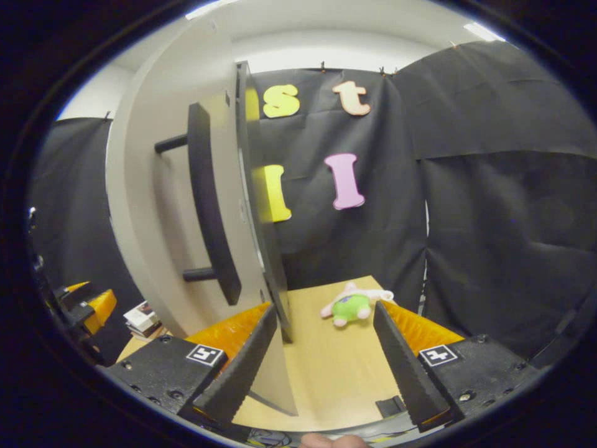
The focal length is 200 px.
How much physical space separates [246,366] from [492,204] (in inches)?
36.57

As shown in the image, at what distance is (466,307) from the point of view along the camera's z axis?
0.66 m

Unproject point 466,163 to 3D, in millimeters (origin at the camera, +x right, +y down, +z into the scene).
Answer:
(717, -309, 608)

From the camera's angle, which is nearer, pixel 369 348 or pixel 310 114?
pixel 369 348

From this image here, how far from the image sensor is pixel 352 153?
0.96m

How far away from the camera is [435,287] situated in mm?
907

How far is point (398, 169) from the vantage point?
947mm

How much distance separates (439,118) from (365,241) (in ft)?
2.76

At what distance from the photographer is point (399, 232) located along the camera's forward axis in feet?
3.24

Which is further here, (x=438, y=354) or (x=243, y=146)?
(x=243, y=146)

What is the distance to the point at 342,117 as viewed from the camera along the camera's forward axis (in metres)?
0.95

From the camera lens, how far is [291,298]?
776mm

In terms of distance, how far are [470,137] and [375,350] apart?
972 mm

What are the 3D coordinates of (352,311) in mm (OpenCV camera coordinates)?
(148, 284, 507)

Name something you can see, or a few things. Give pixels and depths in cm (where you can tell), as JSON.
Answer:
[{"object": "door", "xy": [153, 206]}, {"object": "wooden table", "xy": [334, 374], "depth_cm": 34.5}]

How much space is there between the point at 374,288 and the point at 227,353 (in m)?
0.82

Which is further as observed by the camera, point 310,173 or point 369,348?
point 310,173

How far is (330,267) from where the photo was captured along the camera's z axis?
1.04m
